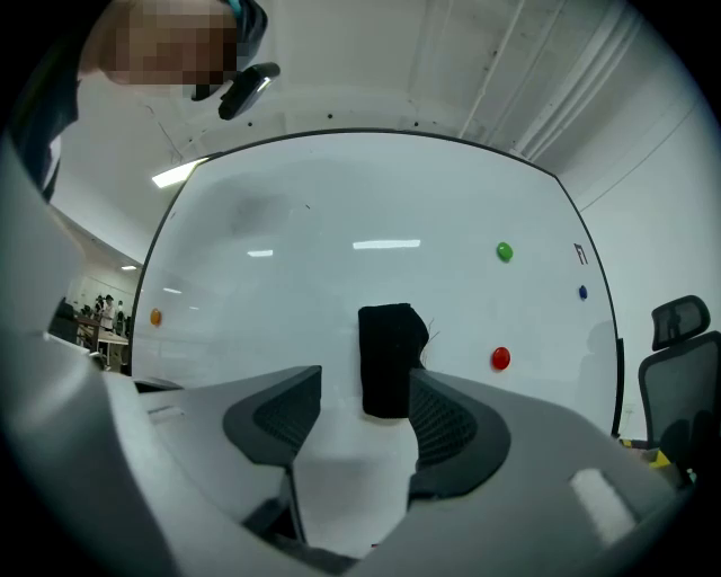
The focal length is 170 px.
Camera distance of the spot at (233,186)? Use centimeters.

In camera coordinates, the spot at (233,186) has a depth of 28.5 cm.

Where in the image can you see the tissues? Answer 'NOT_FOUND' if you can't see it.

NOT_FOUND

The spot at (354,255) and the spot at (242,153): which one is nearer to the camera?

From the camera's viewpoint, the closer of the spot at (354,255) and the spot at (242,153) is the spot at (354,255).

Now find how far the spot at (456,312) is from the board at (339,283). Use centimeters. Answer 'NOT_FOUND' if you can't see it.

The actual distance between the board at (339,283) and the spot at (456,312) is close to 15.7 cm.

